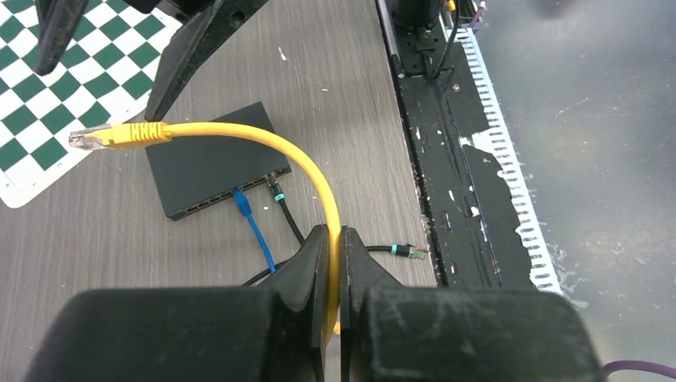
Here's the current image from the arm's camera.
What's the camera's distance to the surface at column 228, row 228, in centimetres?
42.4
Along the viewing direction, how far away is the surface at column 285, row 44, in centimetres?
51.1
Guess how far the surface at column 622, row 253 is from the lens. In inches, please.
15.9
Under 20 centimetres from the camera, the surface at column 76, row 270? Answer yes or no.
no
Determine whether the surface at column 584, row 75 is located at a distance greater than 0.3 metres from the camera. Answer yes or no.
yes
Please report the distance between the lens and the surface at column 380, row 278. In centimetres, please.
9.0
